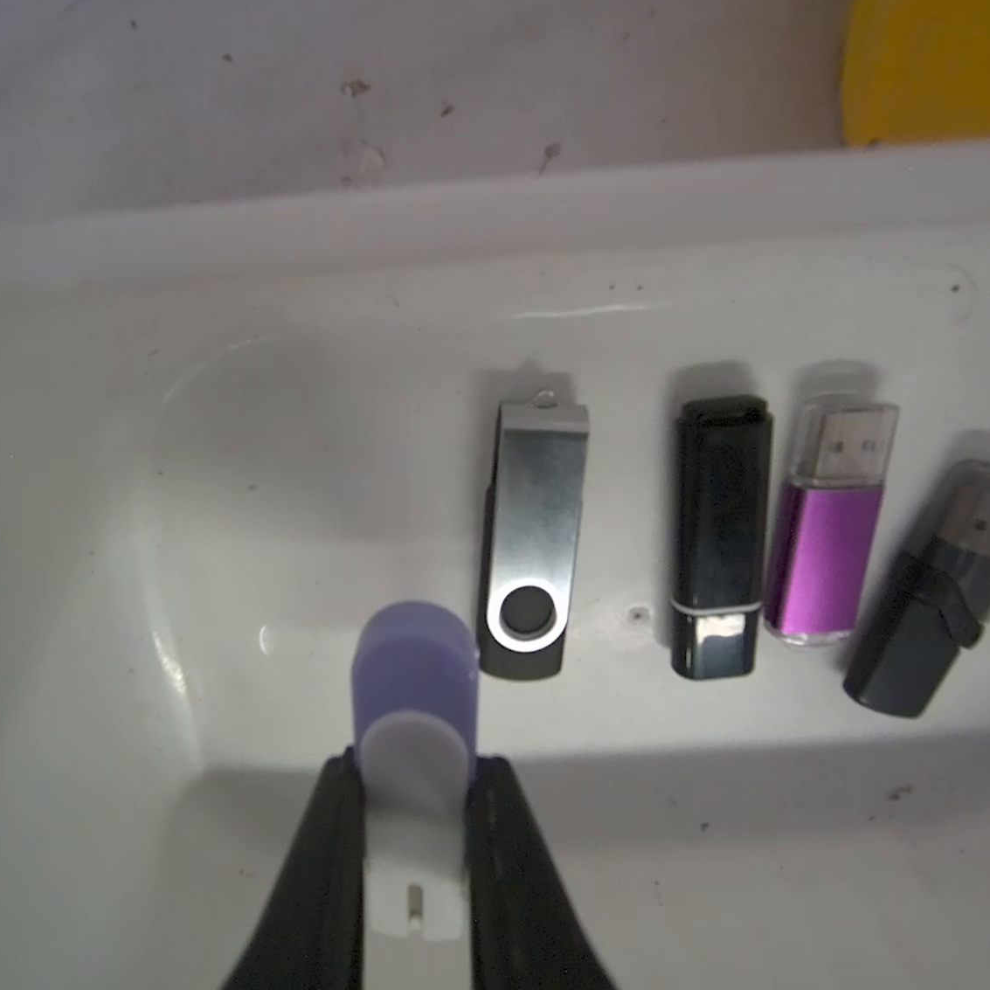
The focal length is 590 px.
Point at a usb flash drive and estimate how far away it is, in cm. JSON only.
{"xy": [840, 441], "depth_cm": 11.3}
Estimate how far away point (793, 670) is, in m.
0.14
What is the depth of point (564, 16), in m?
0.10
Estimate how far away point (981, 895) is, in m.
0.15
